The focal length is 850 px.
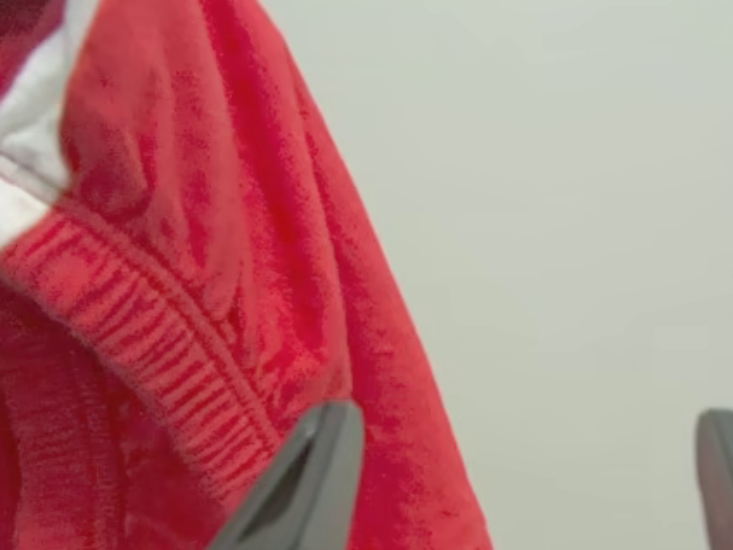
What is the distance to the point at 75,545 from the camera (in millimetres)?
144

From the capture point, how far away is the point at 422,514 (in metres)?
0.16

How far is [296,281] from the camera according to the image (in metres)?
0.15

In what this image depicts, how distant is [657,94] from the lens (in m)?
0.63

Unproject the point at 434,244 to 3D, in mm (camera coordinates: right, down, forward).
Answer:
(58, -26, 744)

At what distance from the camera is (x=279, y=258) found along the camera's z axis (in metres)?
0.15

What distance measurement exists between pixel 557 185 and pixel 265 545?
62.6 centimetres

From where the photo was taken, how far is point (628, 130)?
0.65m

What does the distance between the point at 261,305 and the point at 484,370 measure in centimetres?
60.8

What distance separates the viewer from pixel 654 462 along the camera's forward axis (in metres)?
0.67

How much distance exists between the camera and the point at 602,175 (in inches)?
26.11

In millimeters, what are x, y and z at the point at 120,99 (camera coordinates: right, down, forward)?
(-34, -24, 132)

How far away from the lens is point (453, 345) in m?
0.75

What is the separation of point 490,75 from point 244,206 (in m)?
0.58

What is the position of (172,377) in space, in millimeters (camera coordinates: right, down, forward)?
(-29, 16, 133)

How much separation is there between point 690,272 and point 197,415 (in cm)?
57.5
